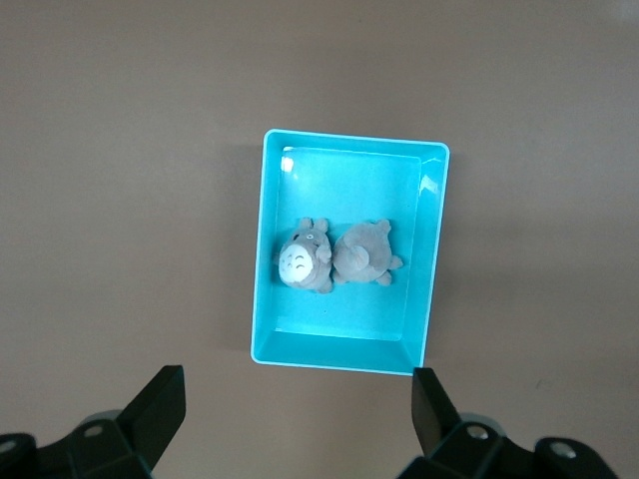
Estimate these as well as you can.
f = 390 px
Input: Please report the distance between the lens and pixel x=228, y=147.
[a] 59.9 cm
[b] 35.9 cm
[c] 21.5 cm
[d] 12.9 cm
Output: a
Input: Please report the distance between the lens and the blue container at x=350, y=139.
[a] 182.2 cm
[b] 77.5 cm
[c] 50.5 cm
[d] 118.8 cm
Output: c
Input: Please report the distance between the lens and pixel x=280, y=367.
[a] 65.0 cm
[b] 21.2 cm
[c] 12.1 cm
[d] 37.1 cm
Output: a
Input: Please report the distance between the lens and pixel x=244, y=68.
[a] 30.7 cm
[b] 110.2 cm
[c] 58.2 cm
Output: c
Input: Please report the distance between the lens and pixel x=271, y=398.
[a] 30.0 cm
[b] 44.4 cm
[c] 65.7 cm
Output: c
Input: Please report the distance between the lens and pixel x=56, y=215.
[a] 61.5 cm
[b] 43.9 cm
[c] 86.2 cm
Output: a
